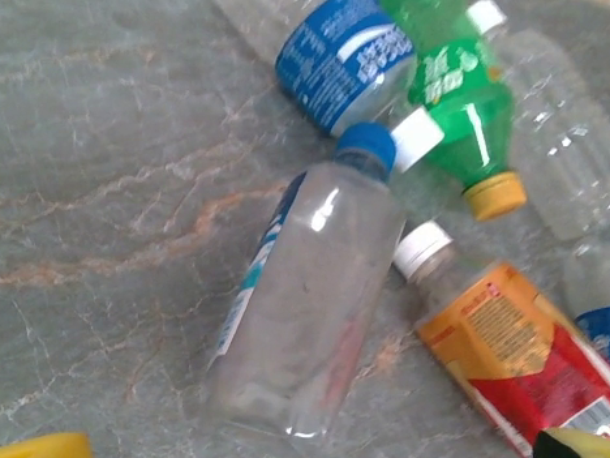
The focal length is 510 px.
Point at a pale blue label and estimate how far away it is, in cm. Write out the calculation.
Position in the image: (348, 43)
Endpoints: (294, 96), (386, 14)
Span in the image = sqrt((386 - 294)**2 + (96 - 14)**2) = 123 px
Physical span ~ 5.9 cm
Depth = focal length * physical span / span in the image = 510 * 5.9 / 123 = 24.5 cm
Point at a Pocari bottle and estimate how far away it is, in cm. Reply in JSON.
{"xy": [284, 364], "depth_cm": 18.3}
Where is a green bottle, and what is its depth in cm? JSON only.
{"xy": [460, 89], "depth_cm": 27.3}
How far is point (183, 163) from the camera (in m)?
0.253
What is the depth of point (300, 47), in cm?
25.1
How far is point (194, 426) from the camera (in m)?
0.212
